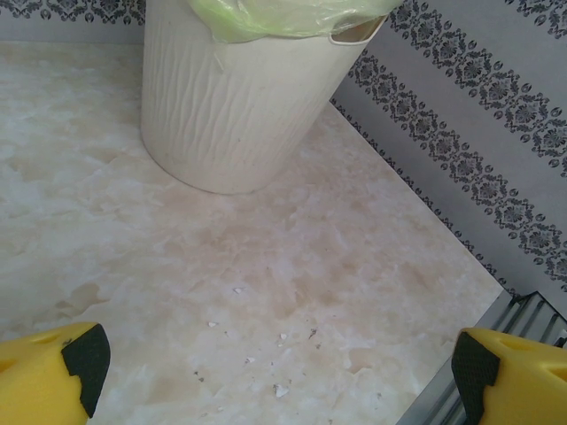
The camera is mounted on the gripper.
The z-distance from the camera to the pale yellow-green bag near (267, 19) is 11 inches.
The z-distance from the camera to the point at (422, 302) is 20 inches.
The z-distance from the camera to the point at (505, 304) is 23 inches.
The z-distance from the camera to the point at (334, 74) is 14 inches.
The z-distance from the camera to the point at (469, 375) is 3 inches.
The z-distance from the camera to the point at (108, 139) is 18 inches.
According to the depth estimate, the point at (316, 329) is 16 inches from the camera.
